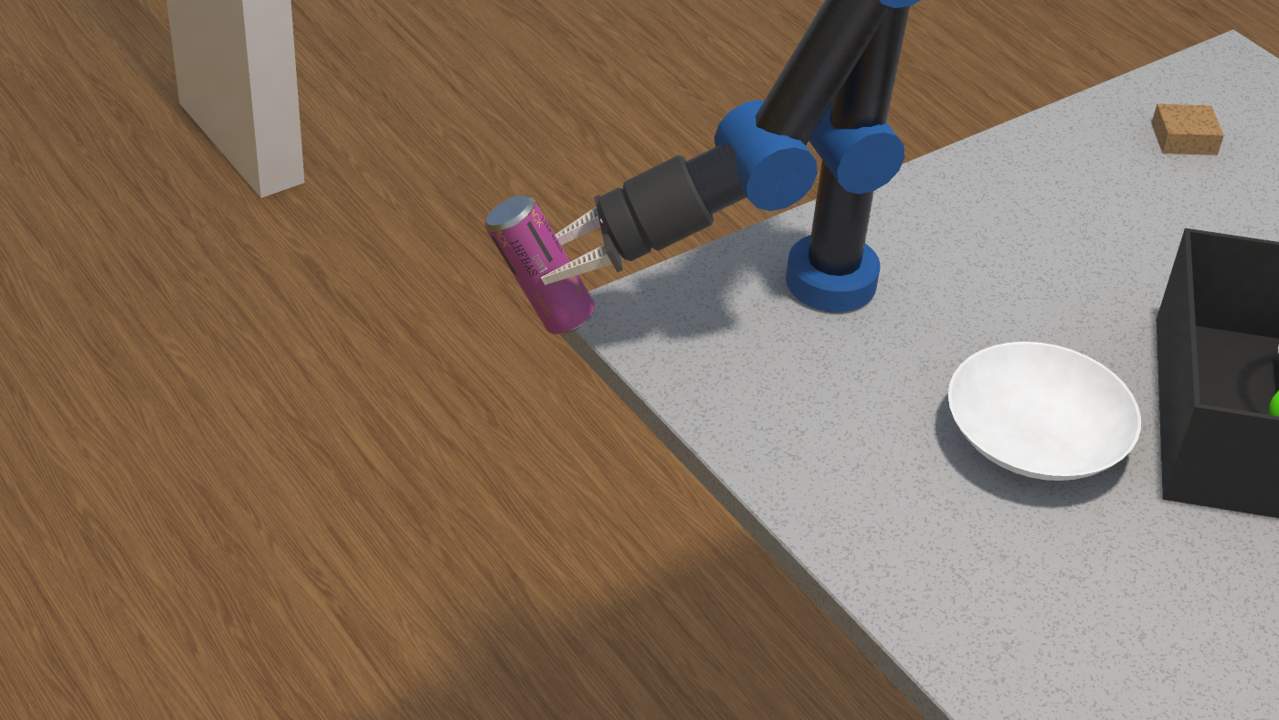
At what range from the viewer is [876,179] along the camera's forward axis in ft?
6.187

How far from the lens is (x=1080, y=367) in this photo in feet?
6.231

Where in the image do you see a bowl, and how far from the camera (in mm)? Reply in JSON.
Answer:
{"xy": [1043, 410], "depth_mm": 1892}

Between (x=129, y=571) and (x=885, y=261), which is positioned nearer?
(x=885, y=261)

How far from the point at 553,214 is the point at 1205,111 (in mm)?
1569

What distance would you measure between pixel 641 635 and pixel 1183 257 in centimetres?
120.7

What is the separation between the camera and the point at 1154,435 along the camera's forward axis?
188.1cm

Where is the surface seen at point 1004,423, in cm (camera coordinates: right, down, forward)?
(35.0, 6.1, 187.6)

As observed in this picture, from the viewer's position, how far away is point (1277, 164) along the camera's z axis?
2219 mm

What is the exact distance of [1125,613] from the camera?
1713 millimetres

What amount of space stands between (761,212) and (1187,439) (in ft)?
6.269

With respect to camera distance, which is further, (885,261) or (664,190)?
(885,261)

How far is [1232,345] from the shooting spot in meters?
1.980

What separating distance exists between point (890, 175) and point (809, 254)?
5.48 inches

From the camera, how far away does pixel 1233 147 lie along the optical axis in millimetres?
2239

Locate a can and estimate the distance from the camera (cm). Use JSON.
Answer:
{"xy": [536, 259], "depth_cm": 182.3}

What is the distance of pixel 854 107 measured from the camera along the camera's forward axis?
183.9cm

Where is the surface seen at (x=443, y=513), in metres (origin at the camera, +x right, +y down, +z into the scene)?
(-0.303, 0.238, 3.025)
